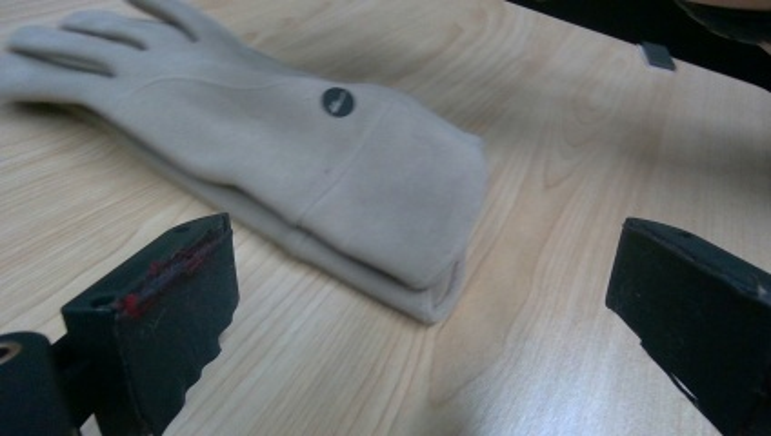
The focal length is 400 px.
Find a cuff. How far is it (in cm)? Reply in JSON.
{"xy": [400, 209], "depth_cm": 15.6}
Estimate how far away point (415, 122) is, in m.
0.166
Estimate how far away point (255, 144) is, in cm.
16.5
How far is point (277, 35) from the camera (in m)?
0.281
